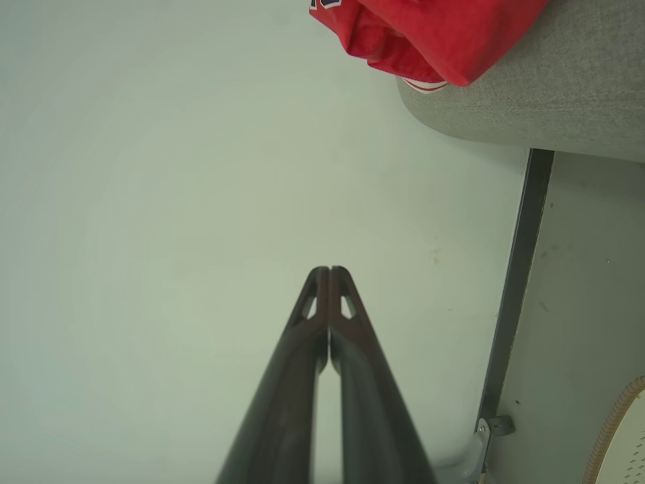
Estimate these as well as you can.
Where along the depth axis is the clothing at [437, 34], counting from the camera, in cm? about 16.4cm
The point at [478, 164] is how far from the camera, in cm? about 55.5cm
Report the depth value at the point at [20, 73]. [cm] about 47.2cm
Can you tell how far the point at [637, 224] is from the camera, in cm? about 42.3cm
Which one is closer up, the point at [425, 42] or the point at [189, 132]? the point at [425, 42]
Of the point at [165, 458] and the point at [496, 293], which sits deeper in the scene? the point at [165, 458]
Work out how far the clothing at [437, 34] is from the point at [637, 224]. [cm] about 46.6cm
